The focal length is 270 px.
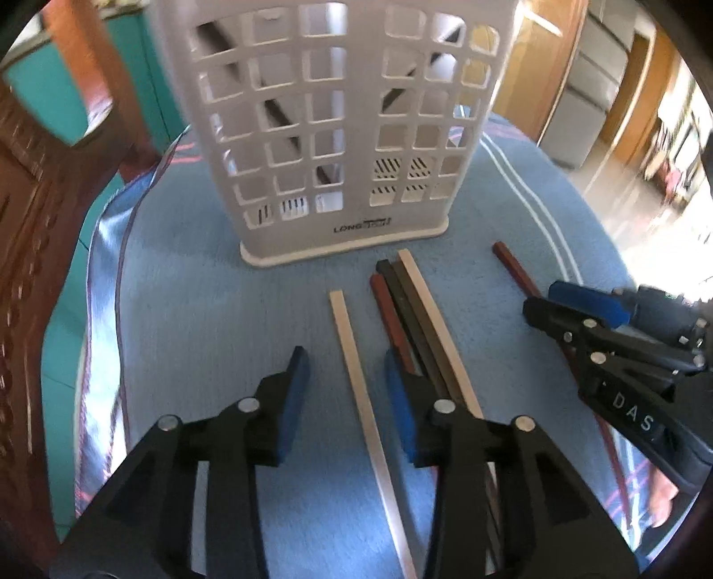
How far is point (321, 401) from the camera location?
11.5cm

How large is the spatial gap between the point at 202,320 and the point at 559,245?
237mm

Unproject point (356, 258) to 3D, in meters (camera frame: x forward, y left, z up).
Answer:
(0.157, -0.007, 0.017)

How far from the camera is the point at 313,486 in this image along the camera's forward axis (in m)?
0.094

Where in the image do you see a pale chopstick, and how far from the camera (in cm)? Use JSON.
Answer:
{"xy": [356, 364], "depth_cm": 12.3}

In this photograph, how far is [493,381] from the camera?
0.117 m

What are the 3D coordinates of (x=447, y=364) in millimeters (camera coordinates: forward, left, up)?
(122, -49, -37)

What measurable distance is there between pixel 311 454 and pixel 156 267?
0.423 ft

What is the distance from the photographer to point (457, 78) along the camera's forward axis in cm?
7.9

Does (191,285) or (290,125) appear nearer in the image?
(290,125)

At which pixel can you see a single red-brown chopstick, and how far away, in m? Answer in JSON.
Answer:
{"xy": [511, 262], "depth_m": 0.149}

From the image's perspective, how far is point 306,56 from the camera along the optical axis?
65 millimetres

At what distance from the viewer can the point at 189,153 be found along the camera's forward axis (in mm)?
178

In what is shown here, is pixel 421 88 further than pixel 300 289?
No

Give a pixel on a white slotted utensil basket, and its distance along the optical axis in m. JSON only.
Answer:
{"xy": [339, 133], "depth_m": 0.096}

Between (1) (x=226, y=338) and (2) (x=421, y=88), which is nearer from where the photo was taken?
(2) (x=421, y=88)

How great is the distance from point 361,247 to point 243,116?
0.326 ft

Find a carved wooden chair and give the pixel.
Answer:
(36, 267)

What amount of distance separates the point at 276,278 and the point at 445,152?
0.111 meters

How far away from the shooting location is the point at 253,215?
0.405 ft

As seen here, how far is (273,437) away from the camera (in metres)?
0.068
